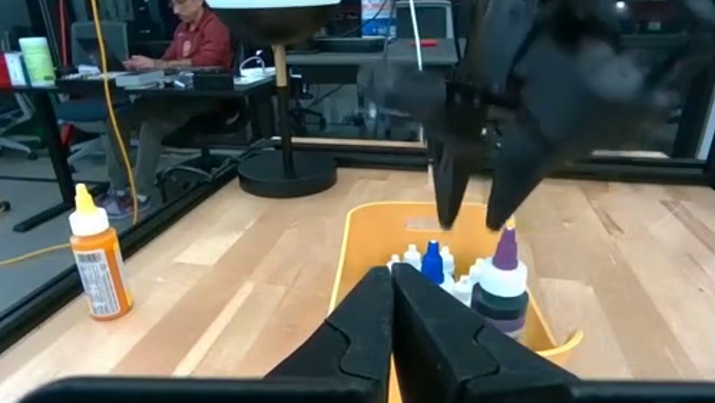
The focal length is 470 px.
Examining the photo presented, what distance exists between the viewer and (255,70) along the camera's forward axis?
2139 mm

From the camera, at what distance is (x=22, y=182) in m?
2.978

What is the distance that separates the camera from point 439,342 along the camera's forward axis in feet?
0.224

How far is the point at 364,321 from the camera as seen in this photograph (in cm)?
7.4

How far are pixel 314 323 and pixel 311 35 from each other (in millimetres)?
390

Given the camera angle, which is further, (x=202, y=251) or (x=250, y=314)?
(x=202, y=251)

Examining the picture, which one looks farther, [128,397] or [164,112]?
[164,112]

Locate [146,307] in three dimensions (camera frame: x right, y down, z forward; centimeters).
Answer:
(-19.1, 9.6, 41.5)

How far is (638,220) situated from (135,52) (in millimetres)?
3056

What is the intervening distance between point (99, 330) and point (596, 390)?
0.432 m

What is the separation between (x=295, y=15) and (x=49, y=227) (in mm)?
2390

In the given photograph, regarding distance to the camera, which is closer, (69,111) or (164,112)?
(164,112)

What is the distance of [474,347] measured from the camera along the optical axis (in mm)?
66

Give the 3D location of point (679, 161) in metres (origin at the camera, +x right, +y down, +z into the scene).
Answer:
(0.510, -0.063, 0.737)

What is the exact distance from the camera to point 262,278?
460 millimetres

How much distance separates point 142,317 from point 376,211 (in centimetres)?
22.7

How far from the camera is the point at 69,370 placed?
33.9cm

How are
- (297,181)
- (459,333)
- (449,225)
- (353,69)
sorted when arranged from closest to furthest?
1. (459,333)
2. (449,225)
3. (297,181)
4. (353,69)

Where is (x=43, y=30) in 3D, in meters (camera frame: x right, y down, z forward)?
(-1.996, -1.084, 2.893)

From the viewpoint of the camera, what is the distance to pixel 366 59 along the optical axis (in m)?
1.085

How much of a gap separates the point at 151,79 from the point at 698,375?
2.077m

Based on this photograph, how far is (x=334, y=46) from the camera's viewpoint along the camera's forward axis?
1178 mm

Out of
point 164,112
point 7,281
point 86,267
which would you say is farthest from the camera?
point 164,112
